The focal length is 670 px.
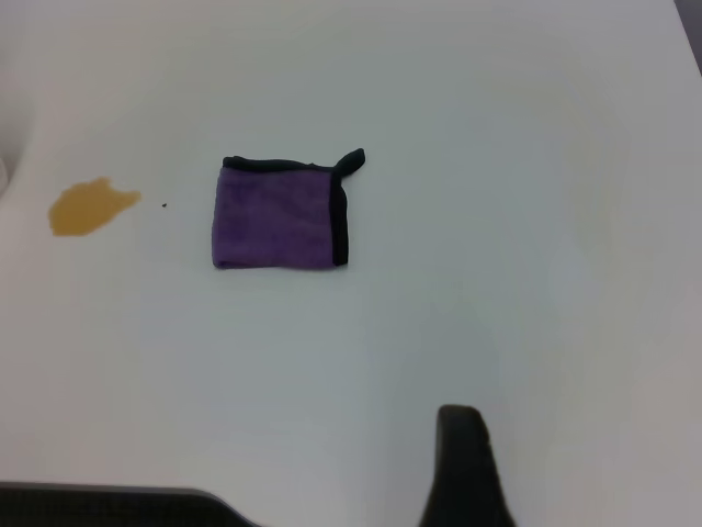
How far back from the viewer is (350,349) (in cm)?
51.5

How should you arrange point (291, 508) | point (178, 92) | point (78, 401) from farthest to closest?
point (178, 92) → point (78, 401) → point (291, 508)

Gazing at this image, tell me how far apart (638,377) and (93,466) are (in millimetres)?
400

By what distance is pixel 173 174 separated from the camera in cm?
61.0

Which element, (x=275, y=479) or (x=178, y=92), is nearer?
(x=275, y=479)

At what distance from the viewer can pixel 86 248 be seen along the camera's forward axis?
0.566 metres

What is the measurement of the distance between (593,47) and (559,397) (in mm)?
397

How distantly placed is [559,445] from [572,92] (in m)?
0.360

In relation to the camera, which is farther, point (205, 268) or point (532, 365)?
point (205, 268)

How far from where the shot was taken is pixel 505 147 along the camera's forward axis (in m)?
0.626

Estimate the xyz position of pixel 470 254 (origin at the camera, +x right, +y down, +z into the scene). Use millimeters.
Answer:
(105, -13, 561)

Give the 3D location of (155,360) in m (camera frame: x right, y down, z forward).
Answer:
(-0.145, 0.070, 0.511)

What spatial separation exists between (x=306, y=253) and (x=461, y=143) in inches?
7.55

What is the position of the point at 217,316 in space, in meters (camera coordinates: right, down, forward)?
(-0.101, 0.038, 0.531)

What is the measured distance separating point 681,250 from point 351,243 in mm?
276

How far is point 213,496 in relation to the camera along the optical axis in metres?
0.458

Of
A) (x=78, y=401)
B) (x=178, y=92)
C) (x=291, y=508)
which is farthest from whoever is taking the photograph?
(x=178, y=92)

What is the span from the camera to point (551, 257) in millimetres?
560

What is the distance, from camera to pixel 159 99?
659 millimetres

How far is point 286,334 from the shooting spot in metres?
0.522

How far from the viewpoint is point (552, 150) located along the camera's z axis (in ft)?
2.043

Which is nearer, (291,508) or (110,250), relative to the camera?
(291,508)

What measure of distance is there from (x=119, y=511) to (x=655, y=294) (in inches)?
17.10
